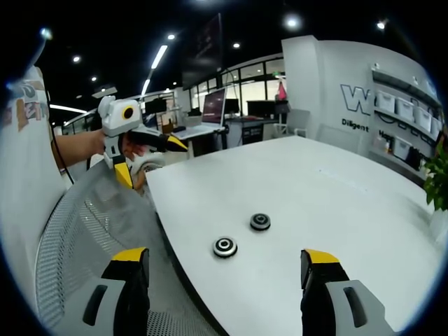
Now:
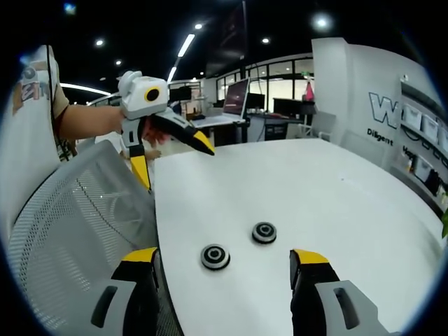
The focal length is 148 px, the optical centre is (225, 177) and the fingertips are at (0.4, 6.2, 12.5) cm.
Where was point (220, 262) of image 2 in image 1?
[230, 250]
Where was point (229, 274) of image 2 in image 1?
[238, 260]
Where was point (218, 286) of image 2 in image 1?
[229, 271]
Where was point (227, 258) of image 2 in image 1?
[235, 246]
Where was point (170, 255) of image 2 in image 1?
[184, 249]
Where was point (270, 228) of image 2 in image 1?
[264, 217]
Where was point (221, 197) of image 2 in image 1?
[216, 198]
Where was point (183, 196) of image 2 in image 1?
[181, 201]
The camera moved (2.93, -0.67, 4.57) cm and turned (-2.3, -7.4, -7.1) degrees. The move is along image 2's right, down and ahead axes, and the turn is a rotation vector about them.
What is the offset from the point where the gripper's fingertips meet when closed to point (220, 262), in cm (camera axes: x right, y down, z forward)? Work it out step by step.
Same point in image 1: (230, 250)
Lens distortion: significant, but it mostly cancels in the depth
With the camera's turn undone = (230, 250) rotated by (2.3, 7.4, 7.1) degrees = (240, 245)
Parallax in x = 240 - 220 = 20 px
Pixels from centre = 240 - 225 = 15 px
Depth = (focal length * move right - pixels from centre * move ahead) / parallax = (148 * 2.93 - 15 * 4.57) / 20 = (433.64 - 68.55) / 20 = 365.09 / 20 = 18.3 cm
Right of the camera ≈ -0.7 cm
Down from the camera ≈ 11.9 cm
Offset = (right, down, depth) - fingertips = (-0.7, 11.9, 18.3) - (0.4, 6.2, 12.5) = (-1.1, 5.7, 5.8) cm
Between the fingers? no
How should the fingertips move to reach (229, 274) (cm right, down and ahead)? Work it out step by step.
Same point in image 1: (238, 260)
Lens distortion: too large to triangulate
Depth by eye ≈ 18.2 cm
Right of the camera ≈ 0.5 cm
Down from the camera ≈ 14.1 cm
Offset = (right, down, depth) - fingertips = (0.5, 14.1, 18.2) - (0.4, 6.2, 12.5) = (0.1, 7.9, 5.7) cm
Between the fingers? no
